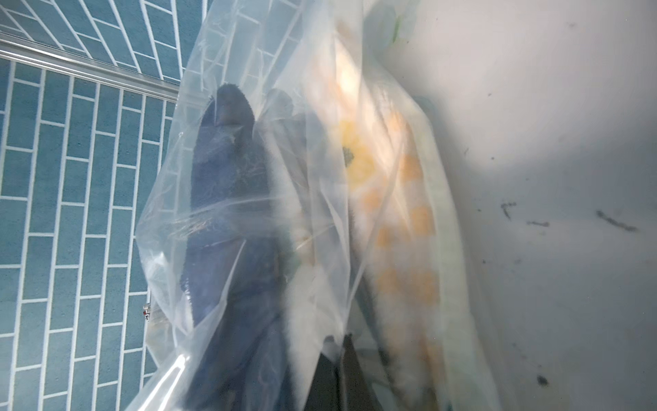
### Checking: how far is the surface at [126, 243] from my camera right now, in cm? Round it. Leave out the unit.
54

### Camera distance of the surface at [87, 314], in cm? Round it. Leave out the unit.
50

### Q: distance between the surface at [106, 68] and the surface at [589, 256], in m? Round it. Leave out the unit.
0.76

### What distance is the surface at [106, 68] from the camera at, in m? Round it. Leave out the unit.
0.49

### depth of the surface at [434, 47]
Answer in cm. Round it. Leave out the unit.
13

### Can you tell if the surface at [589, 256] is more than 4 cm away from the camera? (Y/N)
Y

